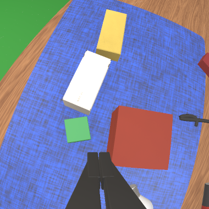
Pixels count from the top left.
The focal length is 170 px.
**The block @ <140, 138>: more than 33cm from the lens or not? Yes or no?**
no

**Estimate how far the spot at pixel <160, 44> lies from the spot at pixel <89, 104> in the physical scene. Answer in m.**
Roughly 0.153m.

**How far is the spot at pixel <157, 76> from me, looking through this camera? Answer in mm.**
Maybe 221mm.

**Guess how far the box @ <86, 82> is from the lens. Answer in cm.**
Roughly 17.4cm from the viewpoint.

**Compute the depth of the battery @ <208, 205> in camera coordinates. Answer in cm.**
It's roughly 16.9cm from the lens.

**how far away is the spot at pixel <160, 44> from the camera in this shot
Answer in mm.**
Estimated at 237mm.

